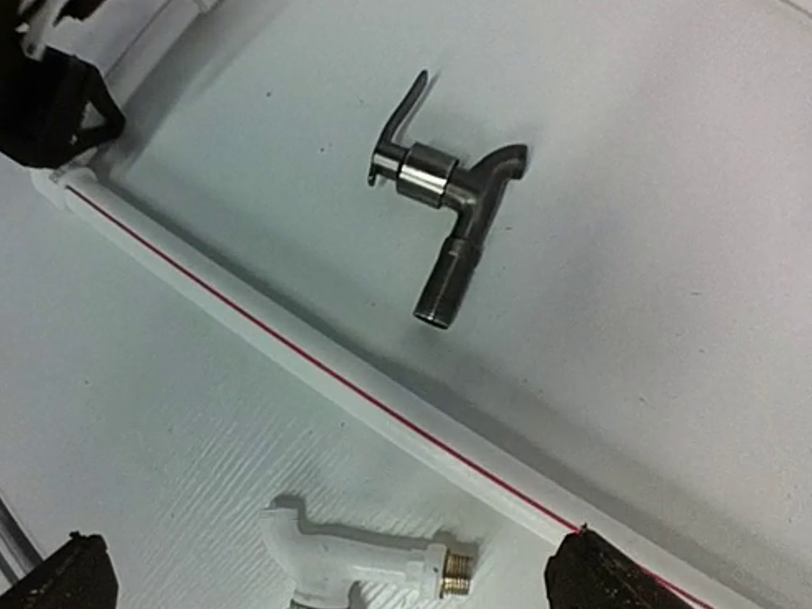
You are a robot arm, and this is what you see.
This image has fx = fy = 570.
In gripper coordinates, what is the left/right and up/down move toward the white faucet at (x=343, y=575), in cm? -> right 0.4 and down 14.6
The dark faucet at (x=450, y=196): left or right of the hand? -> right
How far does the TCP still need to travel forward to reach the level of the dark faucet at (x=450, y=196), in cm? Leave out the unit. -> 21.5
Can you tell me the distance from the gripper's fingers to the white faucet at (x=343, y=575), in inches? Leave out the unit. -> 7.0
